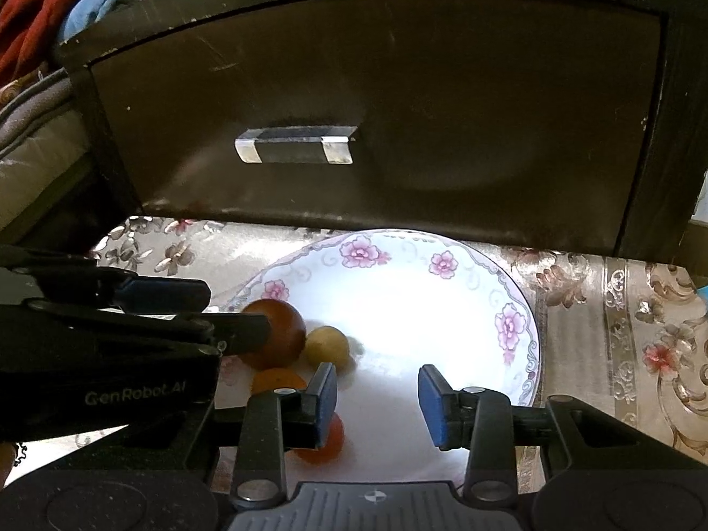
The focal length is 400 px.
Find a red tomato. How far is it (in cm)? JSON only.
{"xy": [284, 345], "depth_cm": 20.6}
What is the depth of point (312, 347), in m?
0.213
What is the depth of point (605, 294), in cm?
23.3
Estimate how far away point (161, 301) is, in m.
0.173
